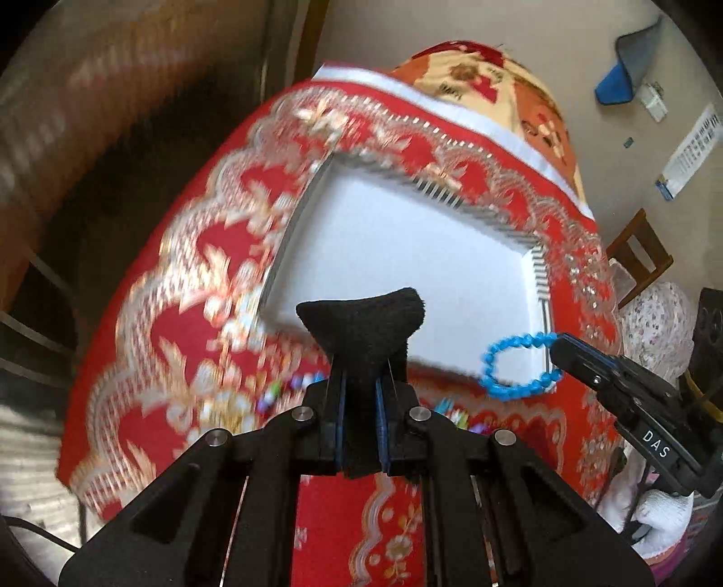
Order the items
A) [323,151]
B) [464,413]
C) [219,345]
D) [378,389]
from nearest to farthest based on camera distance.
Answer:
[378,389] < [219,345] < [464,413] < [323,151]

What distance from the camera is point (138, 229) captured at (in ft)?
1.107

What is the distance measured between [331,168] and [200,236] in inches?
6.92

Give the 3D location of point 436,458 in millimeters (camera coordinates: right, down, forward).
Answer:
(20, 41, 60)

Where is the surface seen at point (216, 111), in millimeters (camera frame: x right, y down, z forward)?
(-284, -372, 416)

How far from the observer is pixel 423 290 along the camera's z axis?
29.8 cm

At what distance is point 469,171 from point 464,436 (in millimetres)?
459

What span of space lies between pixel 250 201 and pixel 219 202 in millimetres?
37

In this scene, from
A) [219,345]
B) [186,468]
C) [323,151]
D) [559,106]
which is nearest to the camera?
[186,468]

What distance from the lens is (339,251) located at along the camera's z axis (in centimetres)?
28.8

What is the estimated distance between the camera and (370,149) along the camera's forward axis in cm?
38.6

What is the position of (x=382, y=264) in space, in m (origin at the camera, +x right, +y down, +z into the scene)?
(0.026, -0.034, 0.296)

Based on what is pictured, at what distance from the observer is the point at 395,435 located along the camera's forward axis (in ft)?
0.240

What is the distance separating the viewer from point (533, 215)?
445 millimetres

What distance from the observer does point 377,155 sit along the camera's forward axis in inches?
15.13

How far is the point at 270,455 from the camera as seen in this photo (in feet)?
0.206

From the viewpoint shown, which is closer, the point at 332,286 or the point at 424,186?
the point at 332,286

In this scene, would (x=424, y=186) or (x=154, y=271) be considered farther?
(x=424, y=186)

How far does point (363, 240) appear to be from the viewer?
30.2 cm

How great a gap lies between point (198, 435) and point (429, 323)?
24.7 cm

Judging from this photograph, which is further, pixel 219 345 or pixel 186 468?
pixel 219 345

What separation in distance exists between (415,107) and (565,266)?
0.406m

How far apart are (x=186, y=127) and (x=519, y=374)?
0.638 meters
